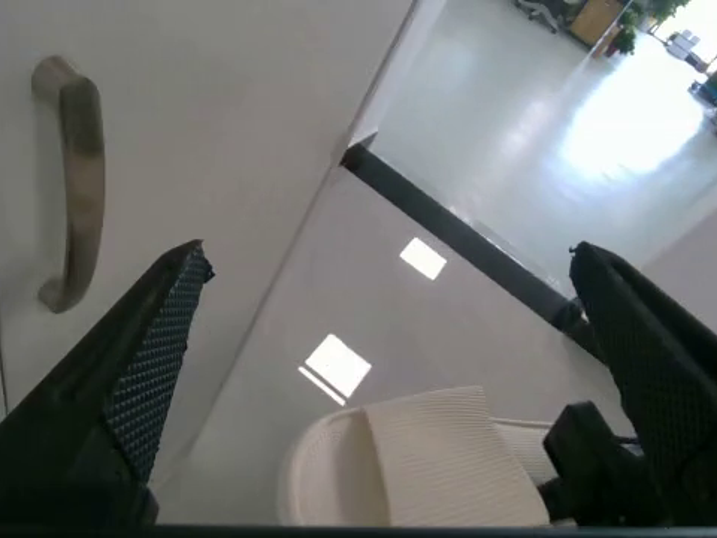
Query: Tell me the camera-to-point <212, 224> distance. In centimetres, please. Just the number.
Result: 29.2
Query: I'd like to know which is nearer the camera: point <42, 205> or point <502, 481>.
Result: point <42, 205>
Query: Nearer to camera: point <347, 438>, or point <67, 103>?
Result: point <67, 103>
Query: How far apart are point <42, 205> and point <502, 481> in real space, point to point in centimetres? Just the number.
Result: 24.4
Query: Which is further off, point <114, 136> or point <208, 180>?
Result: point <208, 180>
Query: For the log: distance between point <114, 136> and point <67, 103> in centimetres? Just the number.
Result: 4.4
